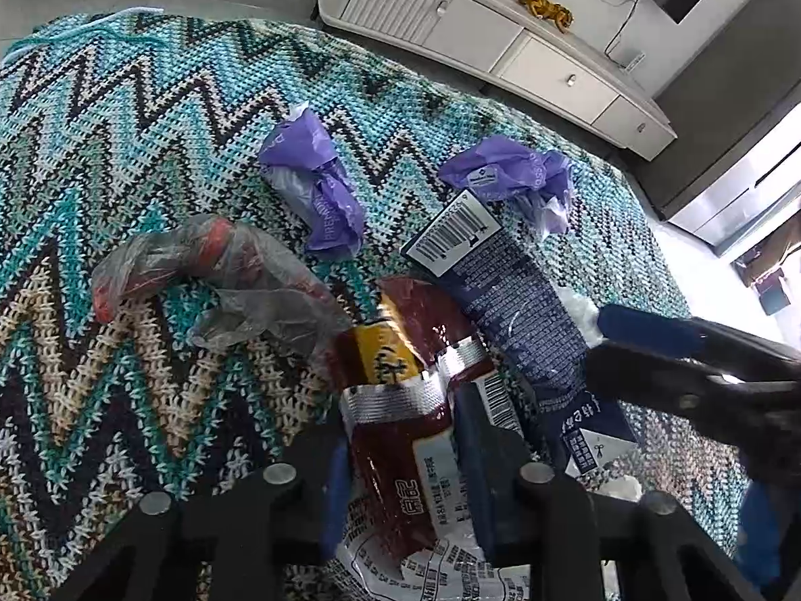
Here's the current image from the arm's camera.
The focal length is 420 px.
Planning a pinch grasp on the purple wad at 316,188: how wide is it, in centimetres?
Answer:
2.9 centimetres
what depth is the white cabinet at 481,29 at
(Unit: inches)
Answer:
45.0 inches
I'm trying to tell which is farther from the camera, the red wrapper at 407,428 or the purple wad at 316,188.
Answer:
The purple wad
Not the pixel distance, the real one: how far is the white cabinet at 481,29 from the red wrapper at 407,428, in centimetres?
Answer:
138.5 centimetres
